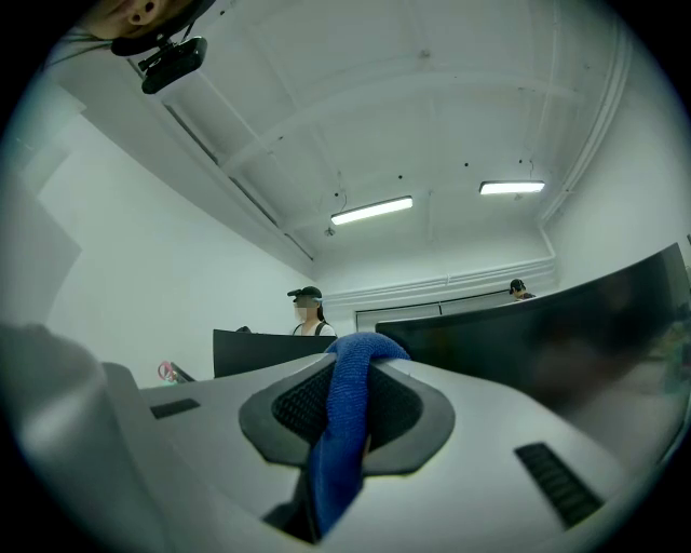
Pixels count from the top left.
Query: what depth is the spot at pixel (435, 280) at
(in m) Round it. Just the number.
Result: 2.6
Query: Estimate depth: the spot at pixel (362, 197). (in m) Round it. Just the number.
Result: 2.5
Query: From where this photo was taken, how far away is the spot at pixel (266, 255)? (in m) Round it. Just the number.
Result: 2.4
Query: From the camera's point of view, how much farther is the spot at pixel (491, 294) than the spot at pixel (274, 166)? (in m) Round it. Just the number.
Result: 0.6
